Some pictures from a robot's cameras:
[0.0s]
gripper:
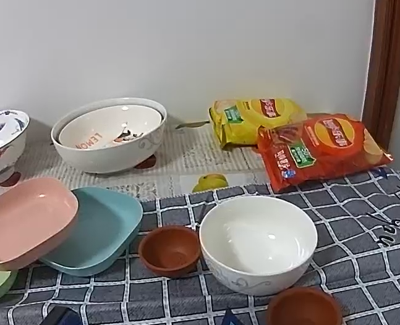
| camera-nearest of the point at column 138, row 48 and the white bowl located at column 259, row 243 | The white bowl located at column 259, row 243 |
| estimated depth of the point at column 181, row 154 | 640 millimeters |
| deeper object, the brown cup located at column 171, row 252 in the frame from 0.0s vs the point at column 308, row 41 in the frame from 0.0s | The point at column 308, row 41 in the frame from 0.0s |
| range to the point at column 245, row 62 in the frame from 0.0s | 712 millimeters |
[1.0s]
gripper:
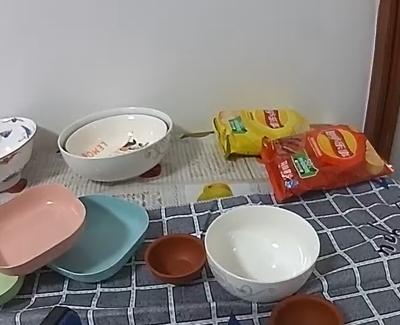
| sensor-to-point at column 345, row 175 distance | 540 millimeters |
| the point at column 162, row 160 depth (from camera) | 663 millimeters |
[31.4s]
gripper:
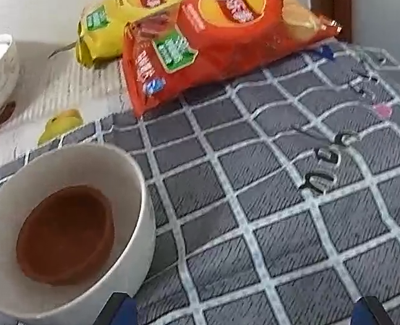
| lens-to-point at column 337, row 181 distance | 225 millimeters |
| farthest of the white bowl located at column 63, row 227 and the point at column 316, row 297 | The white bowl located at column 63, row 227 |
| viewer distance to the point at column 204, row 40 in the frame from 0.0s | 681 millimeters |
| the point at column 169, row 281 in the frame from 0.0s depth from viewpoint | 407 millimeters |
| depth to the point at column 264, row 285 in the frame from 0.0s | 342 millimeters |
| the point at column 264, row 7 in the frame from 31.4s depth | 330 millimeters |
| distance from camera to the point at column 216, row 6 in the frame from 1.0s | 657 millimeters |
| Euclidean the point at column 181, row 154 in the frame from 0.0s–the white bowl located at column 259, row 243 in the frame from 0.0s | 262 millimeters |
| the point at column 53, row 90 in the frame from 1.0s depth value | 687 millimeters |
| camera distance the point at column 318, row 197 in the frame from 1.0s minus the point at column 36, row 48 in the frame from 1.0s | -99 millimeters |
